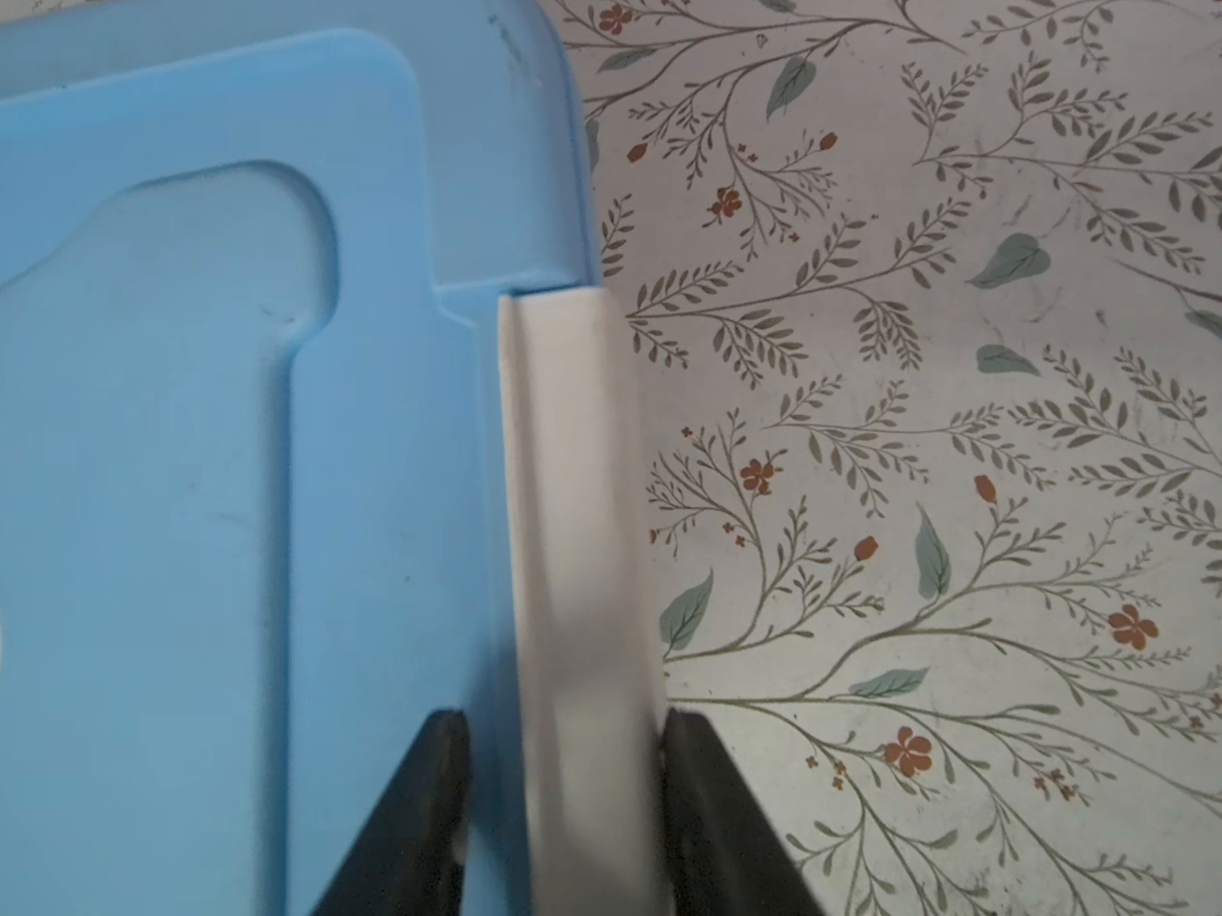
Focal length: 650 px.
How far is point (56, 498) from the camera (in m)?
0.114
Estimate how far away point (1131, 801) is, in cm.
22.5
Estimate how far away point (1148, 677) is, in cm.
23.1
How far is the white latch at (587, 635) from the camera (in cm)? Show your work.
Actual size ≈ 2.0 cm
Edges: (517, 640), (656, 631)
Apparent size = √((656 - 517)² + (640 - 631)²) = 139 px
Depth = focal length × actual size / apparent size = 650 × 2.0 / 139 = 9.4 cm
